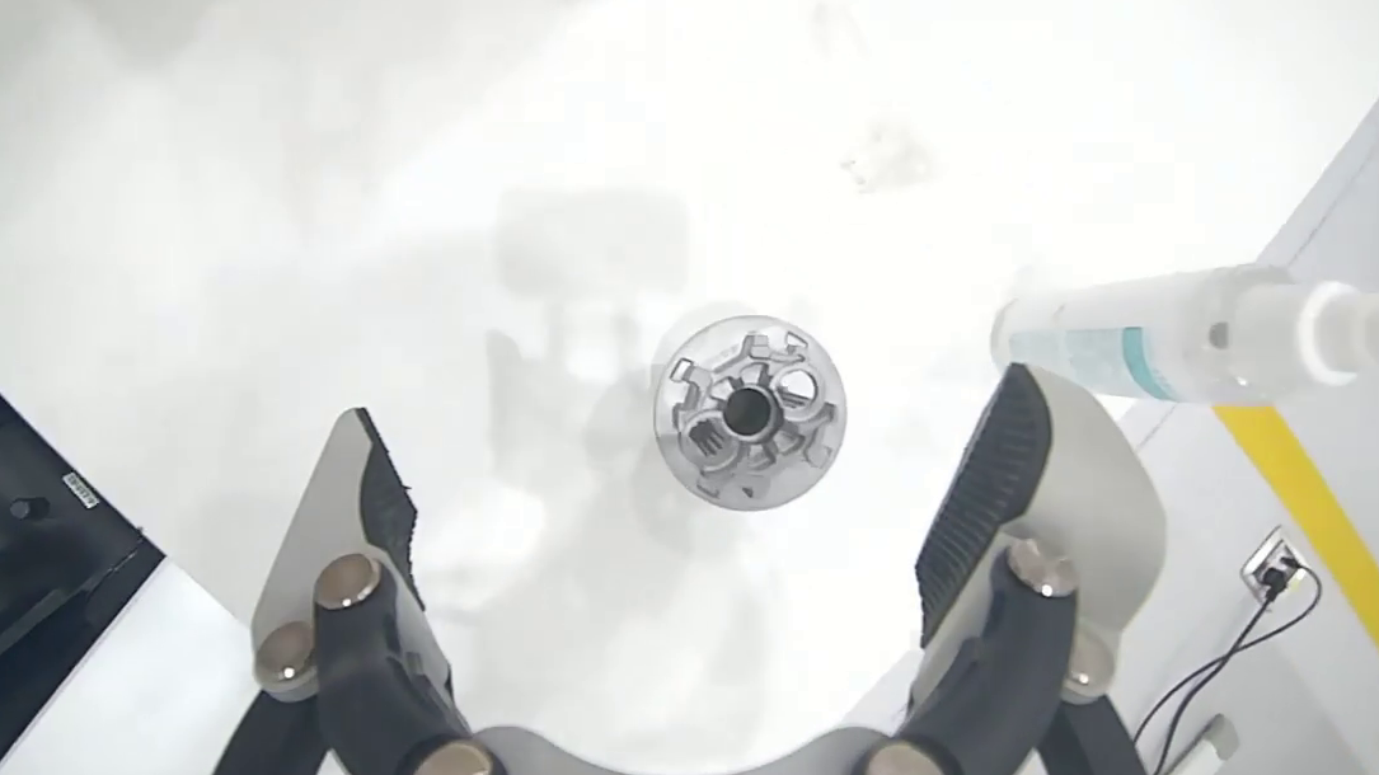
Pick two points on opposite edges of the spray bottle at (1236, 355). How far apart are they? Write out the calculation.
Physical size ≈ 3.8 cm
Endpoints: (1227, 267), (1242, 406)
Size in the image = √((1242 − 1227)² + (406 − 267)²) = 140 px
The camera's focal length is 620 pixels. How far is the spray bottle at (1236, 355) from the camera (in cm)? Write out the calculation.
Distance = focal length × physical size / size in the image = 620 × 3.8 / 140 = 16.8 cm
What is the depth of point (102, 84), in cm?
20.5
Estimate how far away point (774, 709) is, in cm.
24.5
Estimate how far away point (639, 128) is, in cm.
23.1
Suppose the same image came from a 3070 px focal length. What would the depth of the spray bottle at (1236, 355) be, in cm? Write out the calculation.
Distance = focal length × physical size / size in the image = 3070 × 3.8 / 140 = 83.3 cm
